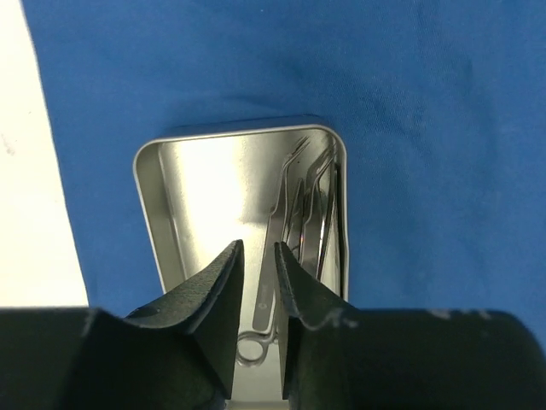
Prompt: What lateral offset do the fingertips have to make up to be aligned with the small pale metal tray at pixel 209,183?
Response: 1.1 in left

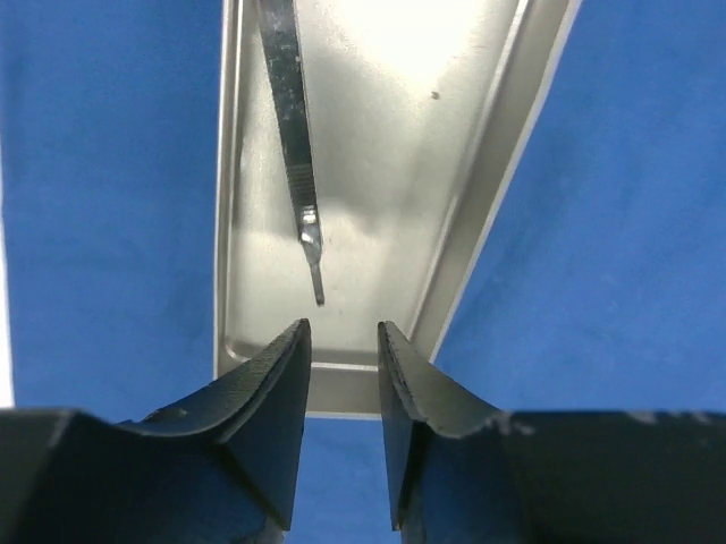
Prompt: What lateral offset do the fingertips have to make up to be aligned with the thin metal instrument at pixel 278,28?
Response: 0.8 in left

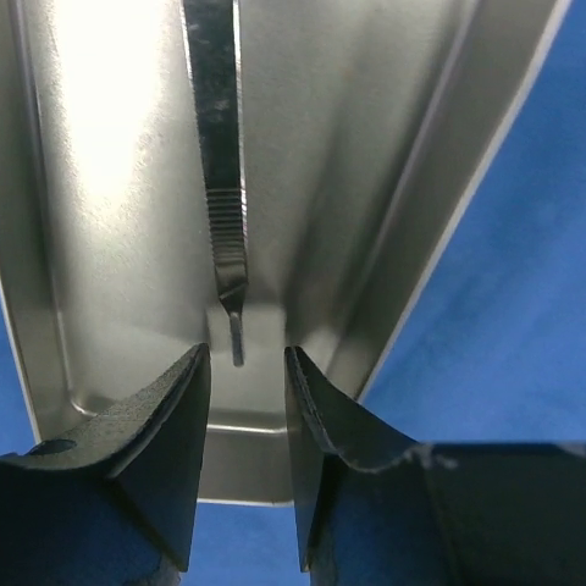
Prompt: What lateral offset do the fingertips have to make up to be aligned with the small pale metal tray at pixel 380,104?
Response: 1.2 in right

